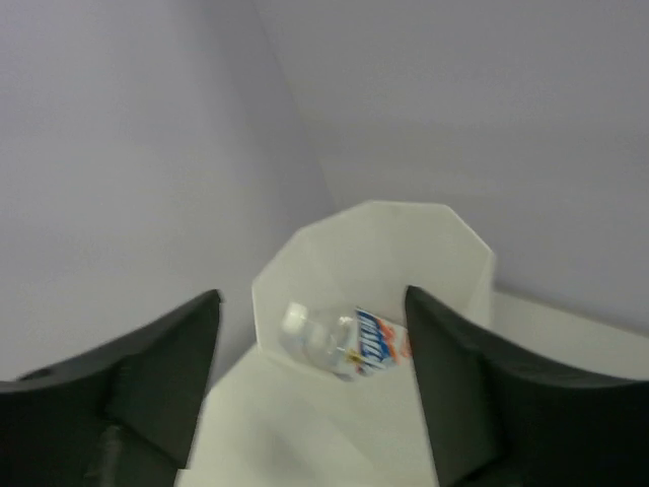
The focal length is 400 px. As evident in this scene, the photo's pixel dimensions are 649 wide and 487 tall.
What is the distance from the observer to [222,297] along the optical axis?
0.705 meters

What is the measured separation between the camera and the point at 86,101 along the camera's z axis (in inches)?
19.57

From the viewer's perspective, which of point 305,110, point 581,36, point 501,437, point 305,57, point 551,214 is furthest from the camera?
point 305,110

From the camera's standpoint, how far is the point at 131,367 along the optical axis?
83 millimetres

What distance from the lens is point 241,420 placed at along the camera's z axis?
61.8cm

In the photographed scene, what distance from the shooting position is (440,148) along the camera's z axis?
0.560 m

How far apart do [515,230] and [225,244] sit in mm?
456

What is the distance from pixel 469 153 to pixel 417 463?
38.1 centimetres

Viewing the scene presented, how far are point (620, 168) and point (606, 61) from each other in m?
0.115

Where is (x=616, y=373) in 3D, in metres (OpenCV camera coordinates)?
(0.361, 0.159, 0.494)

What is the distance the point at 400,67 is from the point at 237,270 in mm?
422

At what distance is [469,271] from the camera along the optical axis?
0.351 metres

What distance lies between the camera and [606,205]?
453mm

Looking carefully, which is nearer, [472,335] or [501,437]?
[501,437]

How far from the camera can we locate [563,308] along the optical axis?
1.927ft

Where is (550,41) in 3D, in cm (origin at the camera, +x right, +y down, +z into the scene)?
(21.9, -20.1, 38.8)

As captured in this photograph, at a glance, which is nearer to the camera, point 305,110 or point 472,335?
point 472,335
